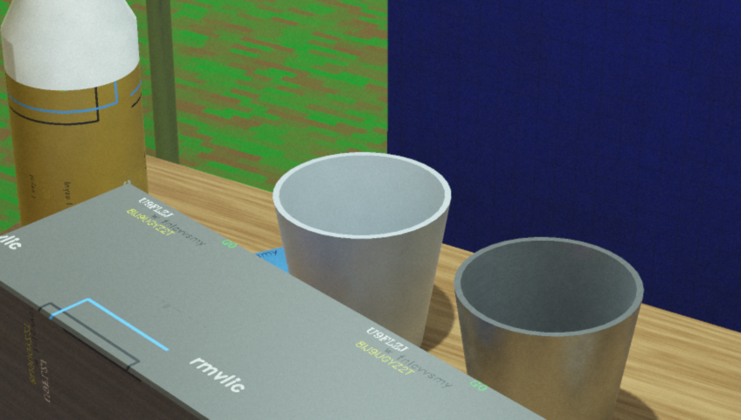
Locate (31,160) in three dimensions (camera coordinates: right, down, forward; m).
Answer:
(-0.174, -0.025, 0.994)

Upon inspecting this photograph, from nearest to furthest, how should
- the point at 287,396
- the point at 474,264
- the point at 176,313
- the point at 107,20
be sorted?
the point at 287,396 < the point at 176,313 < the point at 474,264 < the point at 107,20

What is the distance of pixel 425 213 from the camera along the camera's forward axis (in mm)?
984

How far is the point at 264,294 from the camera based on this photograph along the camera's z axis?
479 millimetres

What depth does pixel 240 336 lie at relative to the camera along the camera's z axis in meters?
0.462

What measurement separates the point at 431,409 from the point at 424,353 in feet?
0.076

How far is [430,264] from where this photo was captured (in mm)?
953

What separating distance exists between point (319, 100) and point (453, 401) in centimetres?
234.0

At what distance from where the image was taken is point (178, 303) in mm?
475

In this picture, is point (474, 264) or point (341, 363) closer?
point (341, 363)

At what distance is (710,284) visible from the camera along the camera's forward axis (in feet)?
4.581

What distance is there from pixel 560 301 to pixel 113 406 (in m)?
0.481

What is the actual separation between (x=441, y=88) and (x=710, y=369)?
522 mm

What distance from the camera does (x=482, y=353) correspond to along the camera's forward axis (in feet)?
2.826

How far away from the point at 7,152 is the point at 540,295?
1809 millimetres

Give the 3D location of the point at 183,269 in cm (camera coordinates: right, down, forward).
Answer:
(-4.7, 1.5, 48.9)

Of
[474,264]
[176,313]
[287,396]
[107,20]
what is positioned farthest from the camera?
[107,20]

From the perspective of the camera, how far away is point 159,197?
112.9 cm

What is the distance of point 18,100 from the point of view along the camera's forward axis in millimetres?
981

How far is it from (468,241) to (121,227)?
3.282 feet

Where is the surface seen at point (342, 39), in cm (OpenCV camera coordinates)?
(-4.3, -26.0, 295.1)

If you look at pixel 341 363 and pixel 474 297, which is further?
pixel 474 297
